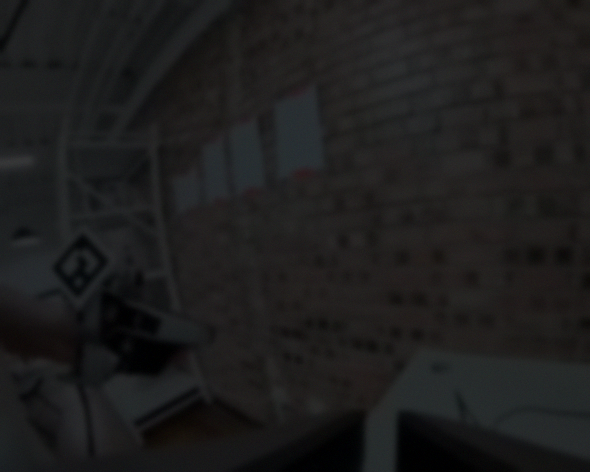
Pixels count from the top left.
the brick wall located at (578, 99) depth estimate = 359mm
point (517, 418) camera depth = 300mm
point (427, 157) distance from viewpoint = 640mm
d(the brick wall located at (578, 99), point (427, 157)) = 410mm
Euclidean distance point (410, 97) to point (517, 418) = 830mm
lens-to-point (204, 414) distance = 1706mm
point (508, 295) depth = 501mm
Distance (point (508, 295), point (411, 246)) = 298mm
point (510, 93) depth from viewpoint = 476mm
